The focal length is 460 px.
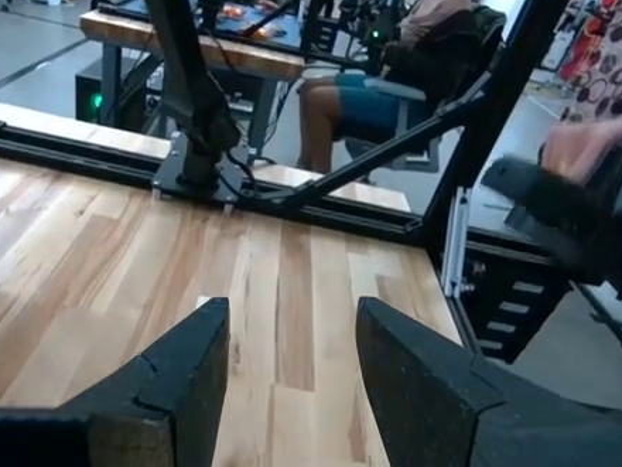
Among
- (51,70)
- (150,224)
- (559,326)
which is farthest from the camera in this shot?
(51,70)

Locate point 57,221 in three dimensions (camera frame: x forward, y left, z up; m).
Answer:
(0.547, 0.322, 0.015)

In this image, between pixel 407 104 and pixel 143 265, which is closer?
pixel 143 265

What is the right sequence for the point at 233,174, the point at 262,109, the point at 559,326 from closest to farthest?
the point at 233,174 → the point at 262,109 → the point at 559,326

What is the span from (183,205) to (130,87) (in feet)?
4.756

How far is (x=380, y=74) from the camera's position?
209.4 cm

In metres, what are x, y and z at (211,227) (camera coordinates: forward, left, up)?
(0.631, 0.140, 0.009)

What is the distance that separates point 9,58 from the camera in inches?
135.91

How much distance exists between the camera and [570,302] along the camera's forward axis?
8.192ft

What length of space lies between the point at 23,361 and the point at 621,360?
2465mm

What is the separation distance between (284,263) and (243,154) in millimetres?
273

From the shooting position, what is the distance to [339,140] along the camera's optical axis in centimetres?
223.6

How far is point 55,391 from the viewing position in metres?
0.363

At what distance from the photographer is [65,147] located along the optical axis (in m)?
0.678

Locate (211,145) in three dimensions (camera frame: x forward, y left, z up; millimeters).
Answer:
(621, 138, 122)

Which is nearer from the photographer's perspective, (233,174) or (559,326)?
(233,174)

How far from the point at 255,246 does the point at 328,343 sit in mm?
180

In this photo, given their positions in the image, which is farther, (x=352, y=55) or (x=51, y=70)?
(x=51, y=70)

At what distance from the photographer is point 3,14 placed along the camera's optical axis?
14.540 ft

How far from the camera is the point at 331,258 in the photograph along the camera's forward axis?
25.46 inches

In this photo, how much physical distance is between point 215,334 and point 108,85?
1822 mm

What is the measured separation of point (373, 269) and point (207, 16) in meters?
1.451

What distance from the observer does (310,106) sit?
7.024ft
